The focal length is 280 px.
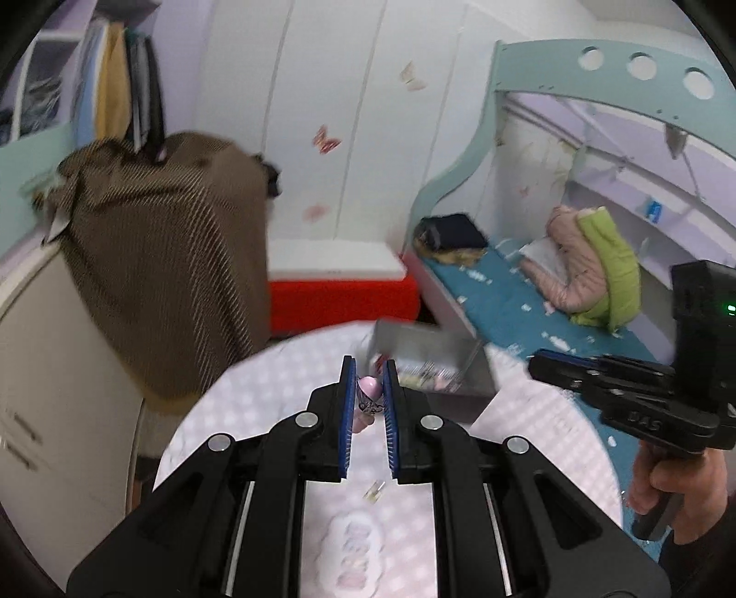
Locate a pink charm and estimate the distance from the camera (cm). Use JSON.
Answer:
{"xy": [370, 390], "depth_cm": 12.1}

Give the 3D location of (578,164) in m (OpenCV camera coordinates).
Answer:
(1.462, -0.916, 1.403)

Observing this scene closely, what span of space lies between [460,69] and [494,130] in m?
0.380

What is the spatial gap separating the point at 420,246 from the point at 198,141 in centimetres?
108.5

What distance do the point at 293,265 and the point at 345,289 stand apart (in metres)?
0.240

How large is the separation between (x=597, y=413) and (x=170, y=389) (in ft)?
4.451

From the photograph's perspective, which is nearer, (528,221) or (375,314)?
(375,314)

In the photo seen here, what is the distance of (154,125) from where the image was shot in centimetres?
67.5

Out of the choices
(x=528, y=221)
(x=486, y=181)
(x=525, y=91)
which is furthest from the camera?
(x=528, y=221)

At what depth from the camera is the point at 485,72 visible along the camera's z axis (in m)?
1.013

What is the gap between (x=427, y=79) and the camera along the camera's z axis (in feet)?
3.321

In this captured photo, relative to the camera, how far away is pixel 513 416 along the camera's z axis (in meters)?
0.316

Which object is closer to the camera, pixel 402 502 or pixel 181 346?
pixel 402 502

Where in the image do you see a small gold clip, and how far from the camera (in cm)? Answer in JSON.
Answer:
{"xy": [375, 491], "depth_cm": 22.4}

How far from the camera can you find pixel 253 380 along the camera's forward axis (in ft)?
1.003

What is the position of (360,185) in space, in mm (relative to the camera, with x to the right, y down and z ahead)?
(-39, -526, 1273)

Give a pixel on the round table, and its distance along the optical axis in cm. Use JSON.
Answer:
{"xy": [258, 414], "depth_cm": 27.1}

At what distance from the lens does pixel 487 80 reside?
1040mm

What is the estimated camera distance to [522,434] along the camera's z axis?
0.293 meters

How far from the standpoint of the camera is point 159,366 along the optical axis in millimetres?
648
